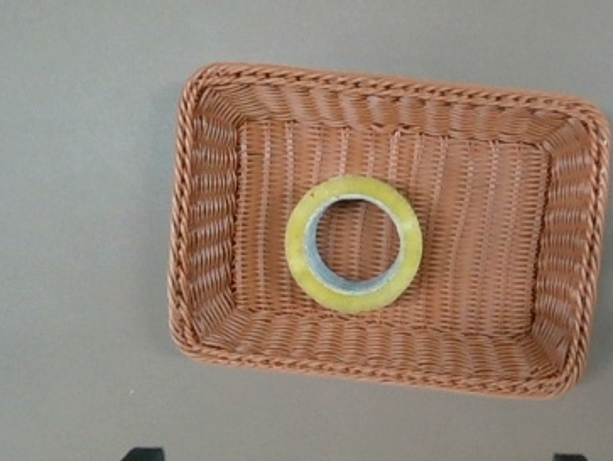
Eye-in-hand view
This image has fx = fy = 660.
I want to know how far the brown basket near [203, 237] is from the camera. Answer in inches. Format: JSON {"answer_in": 22.6}
At what distance from the camera does the tape near [355, 244] appear, in inches? Format: JSON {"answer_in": 23.1}
What depth would a depth sensor at the camera report for point [534, 174], in inches? Format: JSON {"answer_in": 21.7}
How do point [97, 2] and point [576, 318] compare, which is closer to the camera? Format: JSON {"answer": "point [576, 318]"}
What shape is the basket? Rectangular with rounded corners.
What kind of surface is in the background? It is a plain grey surface.
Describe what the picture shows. A roll of yellowish clear tape lies inside a brown woven basket on a plain grey surface, seen from above.
